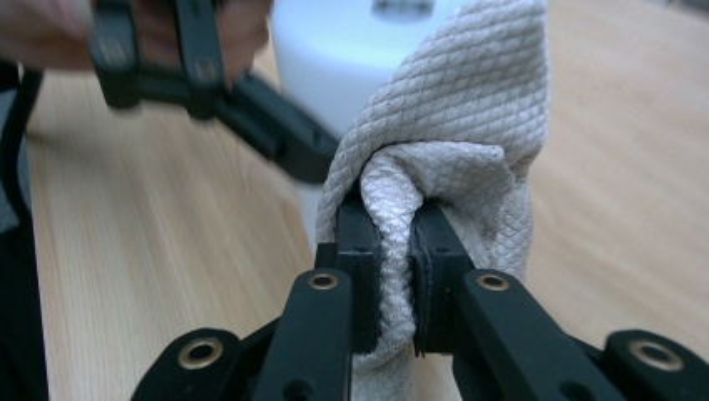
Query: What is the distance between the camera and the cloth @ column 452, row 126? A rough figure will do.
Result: 3 inches
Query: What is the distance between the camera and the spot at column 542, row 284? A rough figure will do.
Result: 7 inches
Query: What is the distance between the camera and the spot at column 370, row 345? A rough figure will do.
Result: 3 inches
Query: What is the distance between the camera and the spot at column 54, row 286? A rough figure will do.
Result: 7 inches
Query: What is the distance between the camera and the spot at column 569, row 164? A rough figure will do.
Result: 9 inches
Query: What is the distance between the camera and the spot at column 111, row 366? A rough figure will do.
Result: 6 inches
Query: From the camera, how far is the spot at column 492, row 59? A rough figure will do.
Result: 3 inches
